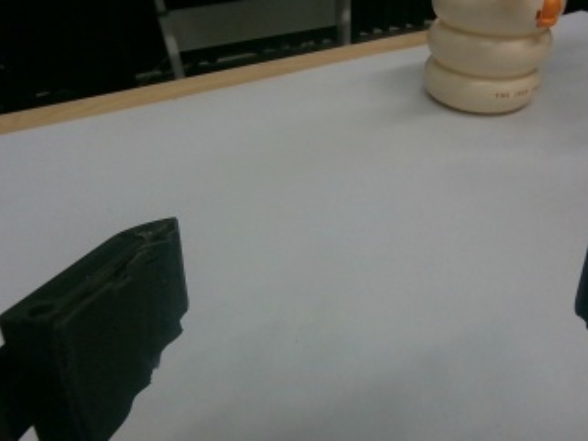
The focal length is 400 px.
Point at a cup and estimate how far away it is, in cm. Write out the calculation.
Pixel: (489, 63)
Edges: (430, 56), (546, 56)
Size in pixels = 546 - 430 = 116 px
Actual size ≈ 9.2 cm
Depth = focal length × actual size / size in pixels = 400 × 9.2 / 116 = 31.7 cm
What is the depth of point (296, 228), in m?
0.241
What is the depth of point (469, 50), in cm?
31.4
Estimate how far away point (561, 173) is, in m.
0.283
